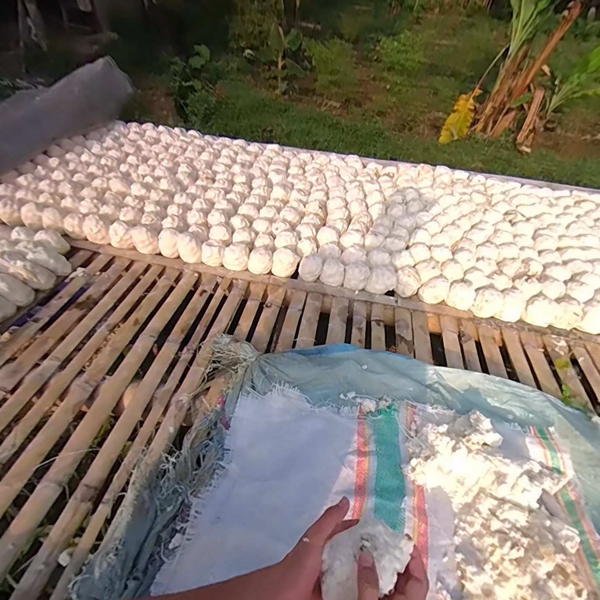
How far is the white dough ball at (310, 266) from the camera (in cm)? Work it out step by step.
Endpoints: (310, 254), (310, 282)
Physical size ~ 9.5 cm
Size in pixels = 282 - 254 = 28 px
Focal length ~ 310 px
Distance from the camera = focal length * physical size / size in pixels = 310 * 9.5 / 28 = 105.2 cm
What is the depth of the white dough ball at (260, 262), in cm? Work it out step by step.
Endpoints: (260, 246), (260, 274)
Physical size ~ 9.3 cm
Size in pixels = 274 - 246 = 28 px
Distance from the camera = focal length * physical size / size in pixels = 310 * 9.3 / 28 = 103.0 cm
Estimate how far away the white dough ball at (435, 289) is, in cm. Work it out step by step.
Endpoints: (418, 289), (449, 289)
Physical size ~ 10.2 cm
Size in pixels = 449 - 418 = 31 px
Distance from the camera = focal length * physical size / size in pixels = 310 * 10.2 / 31 = 102.0 cm
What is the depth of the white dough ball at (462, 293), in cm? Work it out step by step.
Endpoints: (468, 282), (458, 309)
Physical size ~ 9.7 cm
Size in pixels = sqrt((468 - 458)**2 + (309 - 282)**2) = 29 px
Distance from the camera = focal length * physical size / size in pixels = 310 * 9.7 / 29 = 103.7 cm
